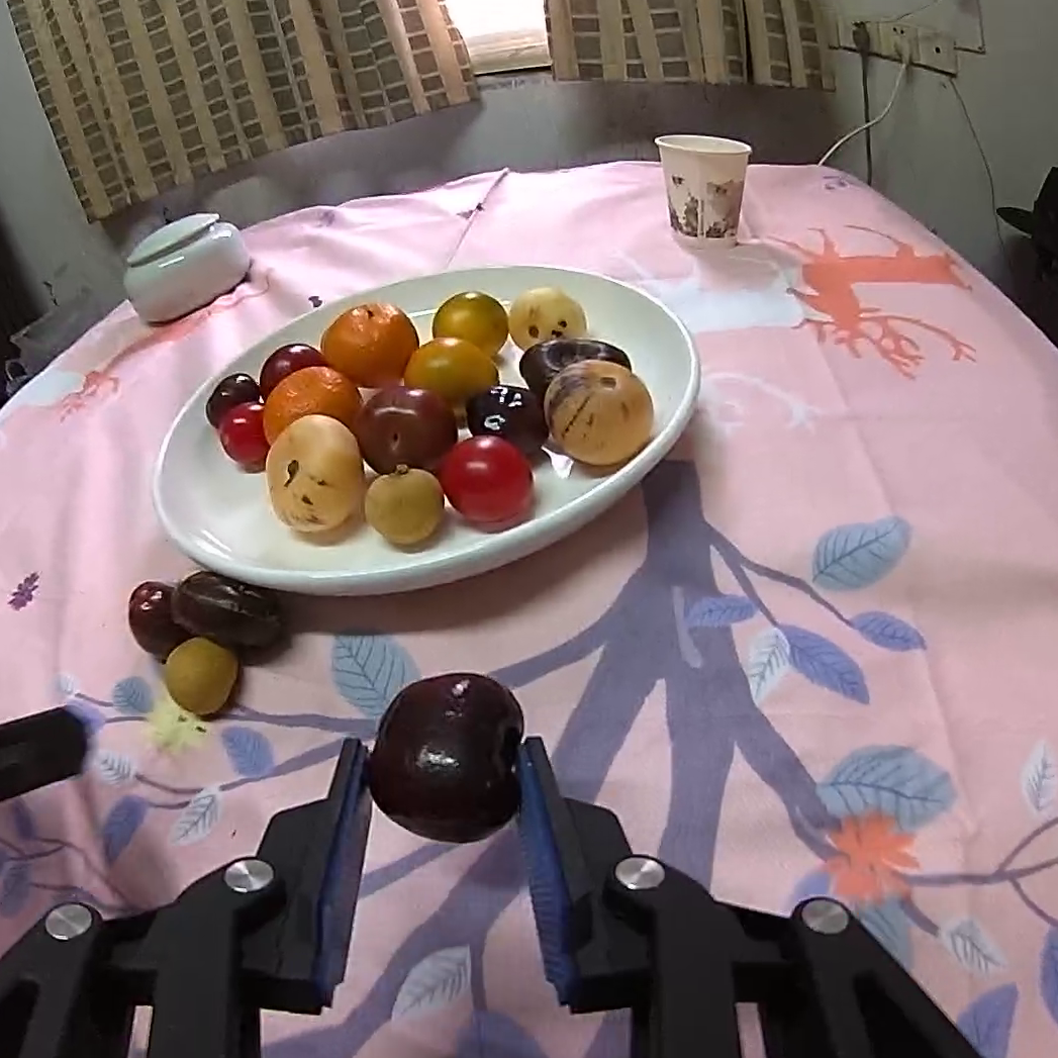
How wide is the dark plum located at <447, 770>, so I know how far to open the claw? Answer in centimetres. 2.9 centimeters
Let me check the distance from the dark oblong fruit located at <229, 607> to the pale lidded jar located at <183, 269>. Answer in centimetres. 49.7 centimeters
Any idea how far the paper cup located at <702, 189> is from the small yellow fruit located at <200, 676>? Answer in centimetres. 44.6 centimeters
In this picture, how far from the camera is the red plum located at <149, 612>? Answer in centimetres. 22.2 centimeters
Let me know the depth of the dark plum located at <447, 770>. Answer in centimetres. 11.3 centimeters
